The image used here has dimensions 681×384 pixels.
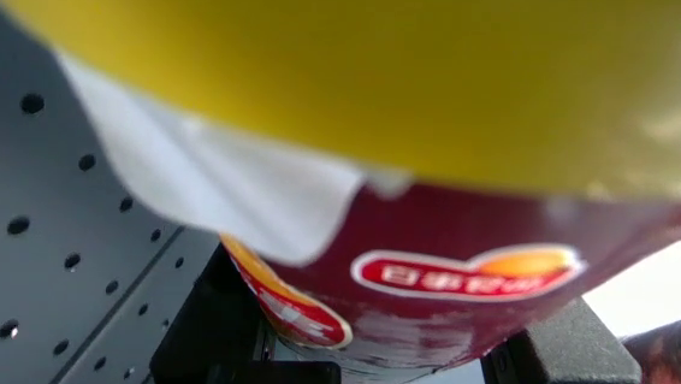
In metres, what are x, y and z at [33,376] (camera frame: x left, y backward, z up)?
(0.100, -0.131, -0.060)

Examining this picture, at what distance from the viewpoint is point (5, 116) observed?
0.319ft

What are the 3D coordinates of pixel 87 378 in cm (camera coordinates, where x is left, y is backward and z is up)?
(9.6, -15.2, -7.1)

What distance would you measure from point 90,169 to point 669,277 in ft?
0.963

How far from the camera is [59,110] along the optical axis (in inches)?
4.29

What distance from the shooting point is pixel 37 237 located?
11.6 cm

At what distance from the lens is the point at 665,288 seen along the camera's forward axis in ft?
0.750

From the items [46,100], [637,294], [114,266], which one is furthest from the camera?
[637,294]

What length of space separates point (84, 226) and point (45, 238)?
1.3 cm

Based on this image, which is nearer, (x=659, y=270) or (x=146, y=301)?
(x=146, y=301)

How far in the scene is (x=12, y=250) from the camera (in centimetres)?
11.0

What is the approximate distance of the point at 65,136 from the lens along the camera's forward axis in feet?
0.371

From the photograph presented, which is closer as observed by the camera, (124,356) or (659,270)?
(124,356)

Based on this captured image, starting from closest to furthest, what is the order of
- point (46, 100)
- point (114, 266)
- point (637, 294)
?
1. point (46, 100)
2. point (114, 266)
3. point (637, 294)

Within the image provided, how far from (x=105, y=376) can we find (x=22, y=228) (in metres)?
0.081

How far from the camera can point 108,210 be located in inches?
5.35

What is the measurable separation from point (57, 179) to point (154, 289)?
73 millimetres

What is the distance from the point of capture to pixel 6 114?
9.7 cm

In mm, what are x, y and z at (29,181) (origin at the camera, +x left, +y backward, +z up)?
(84, -108, 3)

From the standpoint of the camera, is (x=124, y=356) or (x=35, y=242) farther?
(x=124, y=356)

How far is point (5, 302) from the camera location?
0.373 ft
